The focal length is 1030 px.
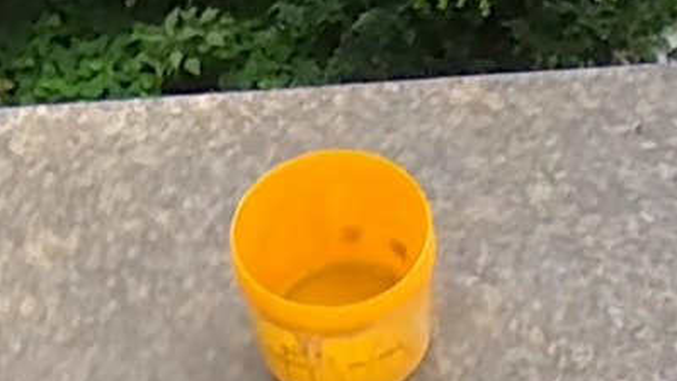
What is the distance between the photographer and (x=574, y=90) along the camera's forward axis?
643 millimetres

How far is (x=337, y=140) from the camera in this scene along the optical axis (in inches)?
25.14

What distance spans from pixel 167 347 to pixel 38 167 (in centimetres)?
16.0

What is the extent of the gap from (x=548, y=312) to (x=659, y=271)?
6.6 centimetres

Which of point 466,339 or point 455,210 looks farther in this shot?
point 455,210

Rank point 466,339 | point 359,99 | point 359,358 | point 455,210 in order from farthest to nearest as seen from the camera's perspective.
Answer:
point 359,99 > point 455,210 > point 466,339 > point 359,358

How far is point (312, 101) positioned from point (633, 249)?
0.222 m

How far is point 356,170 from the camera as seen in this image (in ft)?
1.703

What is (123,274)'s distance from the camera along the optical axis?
0.585 m

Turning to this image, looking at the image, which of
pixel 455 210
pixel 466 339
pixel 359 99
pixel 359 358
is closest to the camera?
pixel 359 358

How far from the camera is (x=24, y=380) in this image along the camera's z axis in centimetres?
54.4

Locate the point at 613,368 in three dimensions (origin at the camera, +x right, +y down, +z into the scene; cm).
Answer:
(13.9, 9.0, 52.2)

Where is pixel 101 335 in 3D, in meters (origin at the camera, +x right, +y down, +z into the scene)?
(-0.126, 0.077, 0.558)

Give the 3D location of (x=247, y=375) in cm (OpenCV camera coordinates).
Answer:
(-4.7, 9.4, 53.5)

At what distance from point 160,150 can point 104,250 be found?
0.078m

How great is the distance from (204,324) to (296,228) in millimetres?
71

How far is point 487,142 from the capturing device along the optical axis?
626mm

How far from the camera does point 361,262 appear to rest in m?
0.567

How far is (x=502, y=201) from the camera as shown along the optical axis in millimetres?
595

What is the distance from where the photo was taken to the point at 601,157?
609 millimetres

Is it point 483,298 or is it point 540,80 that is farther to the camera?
point 540,80

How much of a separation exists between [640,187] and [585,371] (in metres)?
0.126
